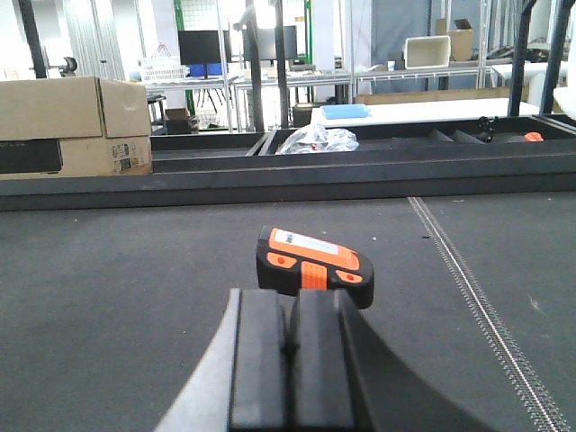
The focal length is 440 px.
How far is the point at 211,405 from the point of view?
0.079 metres

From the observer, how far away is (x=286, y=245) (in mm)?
372

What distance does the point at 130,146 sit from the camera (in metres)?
1.150

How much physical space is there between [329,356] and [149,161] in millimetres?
1249

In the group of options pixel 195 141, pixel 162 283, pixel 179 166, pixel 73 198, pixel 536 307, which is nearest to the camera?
pixel 536 307

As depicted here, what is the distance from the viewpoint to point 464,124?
6.333ft

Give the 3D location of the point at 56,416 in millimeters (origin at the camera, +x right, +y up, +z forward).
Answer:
(-234, -217, 454)

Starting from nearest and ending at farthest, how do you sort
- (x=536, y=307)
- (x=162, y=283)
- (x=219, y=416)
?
1. (x=219, y=416)
2. (x=536, y=307)
3. (x=162, y=283)

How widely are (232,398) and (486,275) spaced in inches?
25.38

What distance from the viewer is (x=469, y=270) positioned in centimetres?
66.6

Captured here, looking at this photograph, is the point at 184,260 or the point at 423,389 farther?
the point at 184,260

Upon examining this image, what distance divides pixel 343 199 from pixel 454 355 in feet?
1.734

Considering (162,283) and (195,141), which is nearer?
(162,283)

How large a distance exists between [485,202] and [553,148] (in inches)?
13.50

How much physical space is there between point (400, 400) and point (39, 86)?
3.662 feet

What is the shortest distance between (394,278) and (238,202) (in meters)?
0.465

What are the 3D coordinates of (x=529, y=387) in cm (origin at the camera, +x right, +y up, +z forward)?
(23.9, -18.3, 44.4)

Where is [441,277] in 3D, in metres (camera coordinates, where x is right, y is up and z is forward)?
(0.224, -0.110, 0.654)

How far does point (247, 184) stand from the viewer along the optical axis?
100.4 centimetres

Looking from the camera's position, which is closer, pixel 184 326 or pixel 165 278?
pixel 184 326

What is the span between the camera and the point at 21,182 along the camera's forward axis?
1.037 meters

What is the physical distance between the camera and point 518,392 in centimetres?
43.9

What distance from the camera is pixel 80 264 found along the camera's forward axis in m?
0.782
